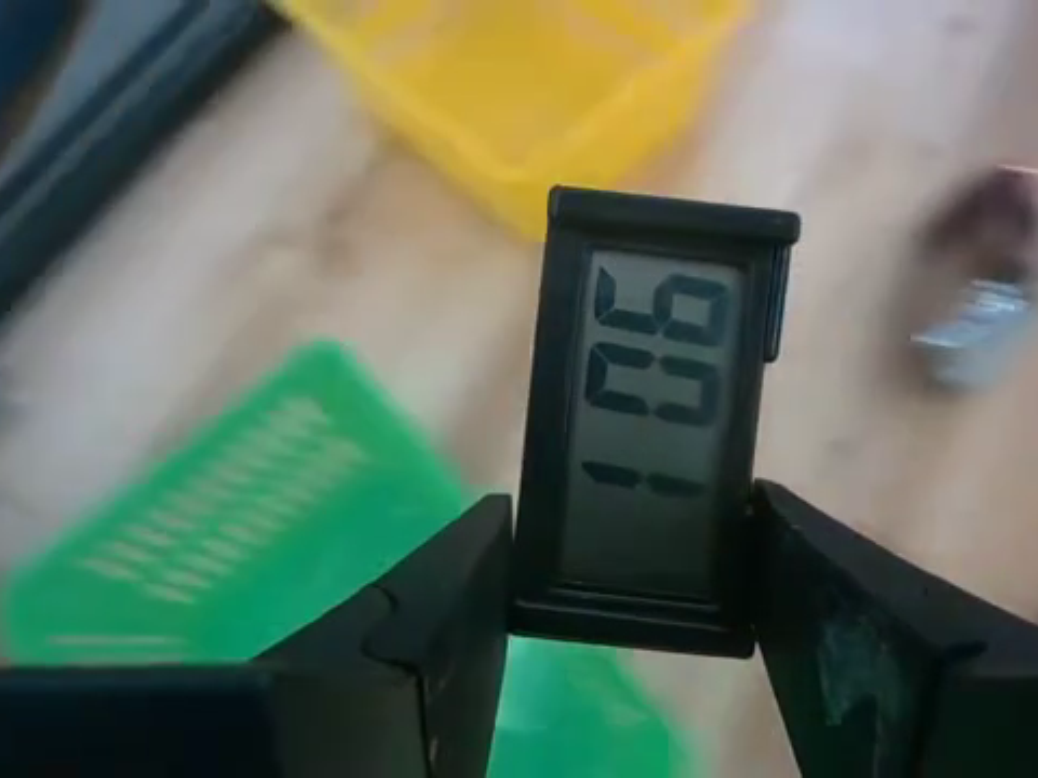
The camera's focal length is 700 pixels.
**Before the grasp: does the small black digital clock at (662, 279) fit within a 1.8in grip aperture?**
yep

**From end to end, how long is the small black digital clock at (662, 279) in inches?**
2.3

**Say the depth of the small black digital clock at (662, 279). Report lengths in inches.**
3.7

**Tell me how far it is between the yellow basket at (537, 89) and the small black digital clock at (662, 279). Report lengths in inches.**
9.9

**depth of the yellow basket
Report lengths in inches.**
12.3

